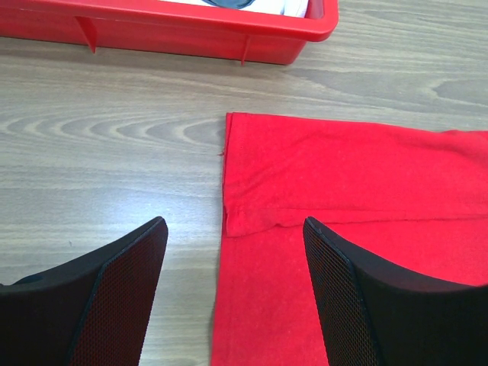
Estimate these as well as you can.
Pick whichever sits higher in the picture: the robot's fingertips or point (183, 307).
The robot's fingertips.
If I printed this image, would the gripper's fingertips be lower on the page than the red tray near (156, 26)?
Yes.
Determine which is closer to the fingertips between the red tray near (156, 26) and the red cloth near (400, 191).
The red tray.
